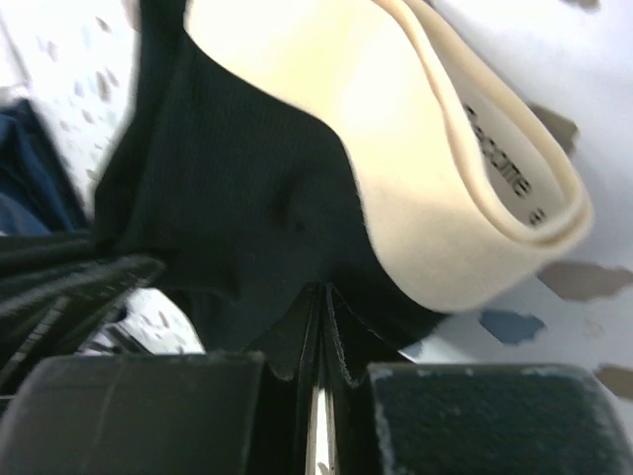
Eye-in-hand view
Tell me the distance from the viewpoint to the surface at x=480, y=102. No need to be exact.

Approx. 9 cm

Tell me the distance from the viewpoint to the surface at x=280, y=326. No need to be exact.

Approx. 10 cm

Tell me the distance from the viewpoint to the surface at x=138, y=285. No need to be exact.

Approx. 17 cm

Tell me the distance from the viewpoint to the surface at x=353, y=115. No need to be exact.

Approx. 9 cm

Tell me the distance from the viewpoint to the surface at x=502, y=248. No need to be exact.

Approx. 8 cm

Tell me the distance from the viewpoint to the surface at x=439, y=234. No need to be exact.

Approx. 8 cm

